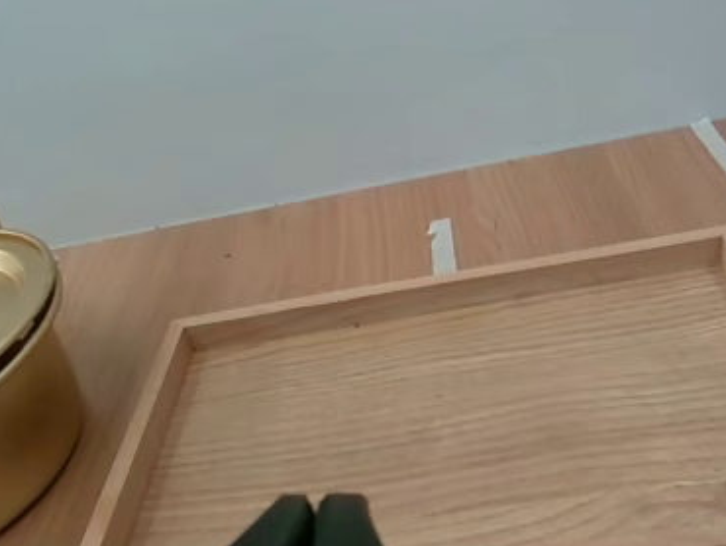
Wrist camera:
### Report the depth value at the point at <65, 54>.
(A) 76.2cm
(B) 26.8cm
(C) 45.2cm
C

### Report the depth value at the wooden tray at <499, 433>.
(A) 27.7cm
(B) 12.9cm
A

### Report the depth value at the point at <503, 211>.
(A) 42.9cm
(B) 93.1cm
A

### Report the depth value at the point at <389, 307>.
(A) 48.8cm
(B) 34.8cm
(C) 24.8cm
B

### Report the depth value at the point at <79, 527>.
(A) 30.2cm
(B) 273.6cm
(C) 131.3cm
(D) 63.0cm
A

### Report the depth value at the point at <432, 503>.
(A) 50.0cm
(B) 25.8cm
B

